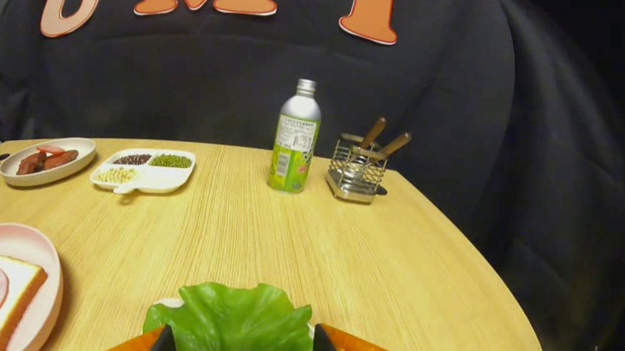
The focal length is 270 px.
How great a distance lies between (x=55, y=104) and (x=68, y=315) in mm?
868

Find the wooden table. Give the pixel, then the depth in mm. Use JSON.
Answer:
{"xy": [239, 245], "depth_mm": 284}

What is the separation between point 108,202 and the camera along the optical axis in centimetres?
30.1

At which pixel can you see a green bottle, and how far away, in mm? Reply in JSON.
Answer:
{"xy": [295, 138], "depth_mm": 404}

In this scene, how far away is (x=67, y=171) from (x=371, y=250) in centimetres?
49.7

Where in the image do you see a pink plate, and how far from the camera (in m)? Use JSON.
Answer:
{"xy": [33, 245], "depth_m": 0.155}

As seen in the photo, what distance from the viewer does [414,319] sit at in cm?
22.6

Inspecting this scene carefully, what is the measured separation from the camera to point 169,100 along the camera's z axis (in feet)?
2.063

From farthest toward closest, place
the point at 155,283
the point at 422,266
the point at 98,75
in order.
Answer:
the point at 98,75 > the point at 422,266 > the point at 155,283

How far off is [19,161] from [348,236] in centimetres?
65.2

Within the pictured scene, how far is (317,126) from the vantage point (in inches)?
16.16

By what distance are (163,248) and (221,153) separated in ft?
1.244

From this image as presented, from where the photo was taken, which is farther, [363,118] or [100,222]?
[363,118]

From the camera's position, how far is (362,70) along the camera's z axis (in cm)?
66.5

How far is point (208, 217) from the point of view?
326 mm

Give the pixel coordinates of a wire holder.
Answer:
(357,166)

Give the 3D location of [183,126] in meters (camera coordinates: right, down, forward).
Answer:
(-0.336, -0.166, 0.666)

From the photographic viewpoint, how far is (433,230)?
44.0 cm

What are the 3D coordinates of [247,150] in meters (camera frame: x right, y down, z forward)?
(-0.156, -0.073, 0.649)

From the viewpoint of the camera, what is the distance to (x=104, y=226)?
249 mm

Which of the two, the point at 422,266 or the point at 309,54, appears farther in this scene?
the point at 309,54
